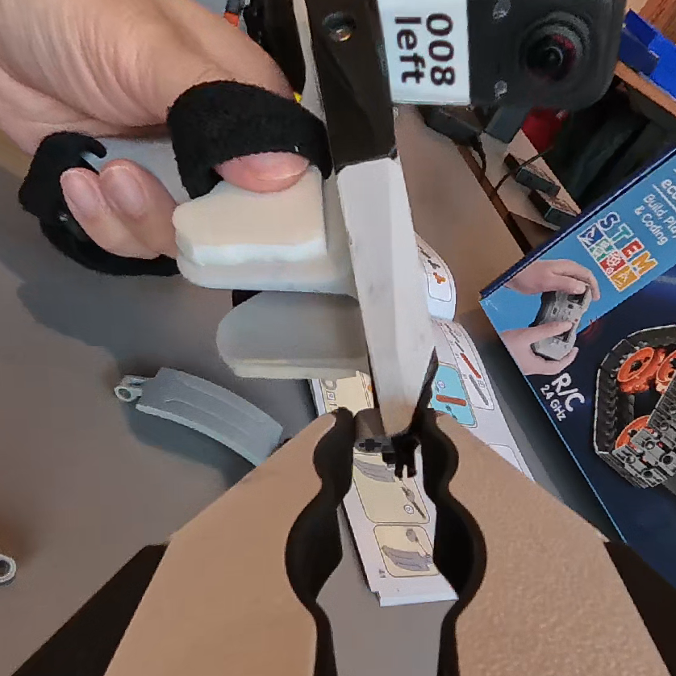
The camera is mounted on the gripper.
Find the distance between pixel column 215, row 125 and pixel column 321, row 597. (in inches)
6.0 inches
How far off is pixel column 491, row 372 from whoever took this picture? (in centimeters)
39.9 centimeters
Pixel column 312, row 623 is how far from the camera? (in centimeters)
7.7 centimeters
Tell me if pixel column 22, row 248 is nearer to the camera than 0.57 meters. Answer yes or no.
Yes
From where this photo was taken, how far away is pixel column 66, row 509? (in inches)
8.1 inches
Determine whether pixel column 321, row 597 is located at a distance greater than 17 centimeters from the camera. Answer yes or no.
Yes
